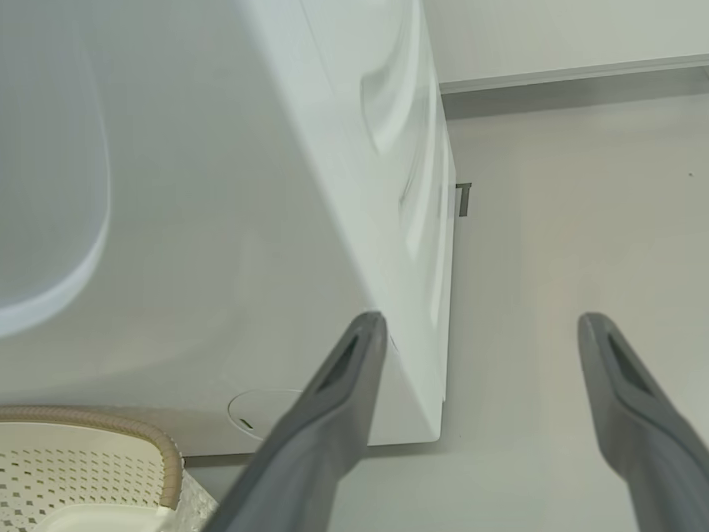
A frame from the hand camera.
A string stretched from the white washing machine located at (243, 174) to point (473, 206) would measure 46.4 cm.
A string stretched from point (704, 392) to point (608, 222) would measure 24.4 cm.
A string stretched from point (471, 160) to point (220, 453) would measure 50.3 cm.
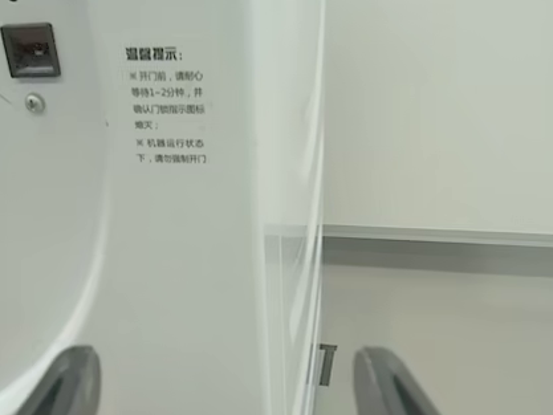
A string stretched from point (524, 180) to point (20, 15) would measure 71.3 cm.
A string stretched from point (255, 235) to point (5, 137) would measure 11.2 cm.
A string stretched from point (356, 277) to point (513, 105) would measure 28.6 cm.
